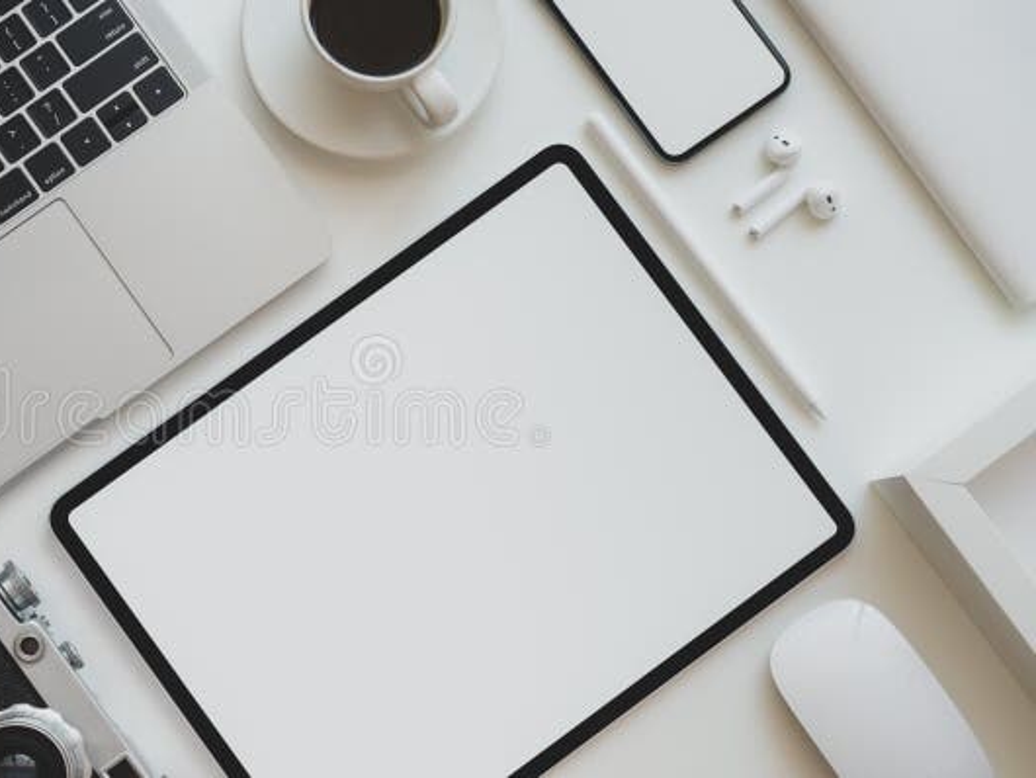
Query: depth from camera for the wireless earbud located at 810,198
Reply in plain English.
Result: The depth is 850mm.
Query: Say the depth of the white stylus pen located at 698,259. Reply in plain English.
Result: About 843mm from the camera.
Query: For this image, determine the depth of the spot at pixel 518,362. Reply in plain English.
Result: Looks like 842mm.
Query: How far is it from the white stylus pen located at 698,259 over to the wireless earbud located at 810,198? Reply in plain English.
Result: ~57mm
